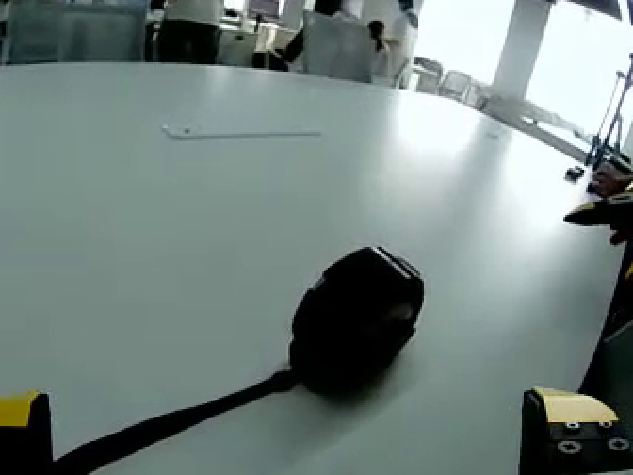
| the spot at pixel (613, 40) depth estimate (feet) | 12.2 |
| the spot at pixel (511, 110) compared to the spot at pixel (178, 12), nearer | spot at pixel (178, 12) |
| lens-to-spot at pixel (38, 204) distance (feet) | 1.0 |
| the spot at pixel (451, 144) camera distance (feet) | 2.8 |
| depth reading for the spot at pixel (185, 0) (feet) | 7.1 |
